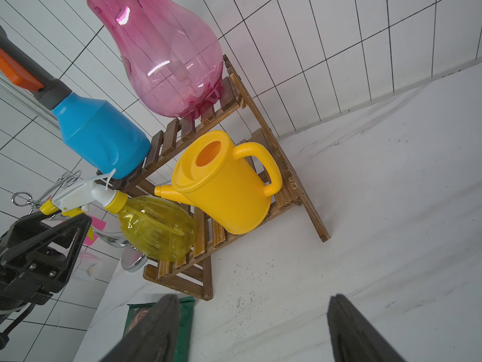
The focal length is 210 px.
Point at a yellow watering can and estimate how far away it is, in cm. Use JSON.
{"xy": [215, 181], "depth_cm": 24.5}
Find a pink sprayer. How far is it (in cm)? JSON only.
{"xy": [167, 44], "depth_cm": 25.3}
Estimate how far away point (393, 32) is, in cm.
44.2
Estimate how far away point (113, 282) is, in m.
0.714
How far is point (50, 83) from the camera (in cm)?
28.9
